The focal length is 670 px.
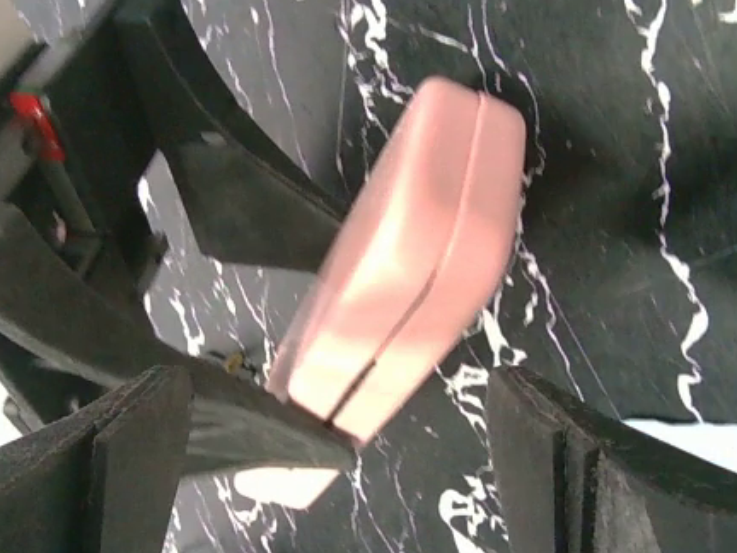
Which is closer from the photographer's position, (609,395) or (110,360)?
(110,360)

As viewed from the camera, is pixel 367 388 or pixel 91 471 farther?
pixel 367 388

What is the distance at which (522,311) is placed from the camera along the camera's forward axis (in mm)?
217

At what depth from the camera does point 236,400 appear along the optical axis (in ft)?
0.581

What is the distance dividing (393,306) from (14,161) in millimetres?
101

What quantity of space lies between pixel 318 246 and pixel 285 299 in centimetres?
7.2

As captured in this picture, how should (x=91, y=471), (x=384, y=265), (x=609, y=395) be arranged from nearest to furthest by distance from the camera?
(x=91, y=471) → (x=384, y=265) → (x=609, y=395)

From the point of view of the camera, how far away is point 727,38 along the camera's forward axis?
0.152 m

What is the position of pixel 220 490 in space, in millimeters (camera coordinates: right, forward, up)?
(-97, 435, -141)

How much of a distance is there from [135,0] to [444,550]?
0.244 m

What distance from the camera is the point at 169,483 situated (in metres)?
0.127

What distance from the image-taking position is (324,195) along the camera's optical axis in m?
0.233

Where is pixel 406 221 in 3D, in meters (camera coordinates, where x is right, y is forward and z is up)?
(0.008, 0.140, 0.011)

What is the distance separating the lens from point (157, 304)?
1.316ft

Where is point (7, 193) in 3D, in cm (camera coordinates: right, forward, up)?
(-9.1, 16.6, 2.1)

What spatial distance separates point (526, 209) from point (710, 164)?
54 mm

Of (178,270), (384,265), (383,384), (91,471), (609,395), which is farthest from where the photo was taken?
(178,270)

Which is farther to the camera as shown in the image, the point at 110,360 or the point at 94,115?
the point at 94,115

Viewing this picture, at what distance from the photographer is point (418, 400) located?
26.8 cm

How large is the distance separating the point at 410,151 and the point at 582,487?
8.8cm

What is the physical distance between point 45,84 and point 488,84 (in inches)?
4.71

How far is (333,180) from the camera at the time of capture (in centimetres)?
25.7

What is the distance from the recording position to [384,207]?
5.81 inches
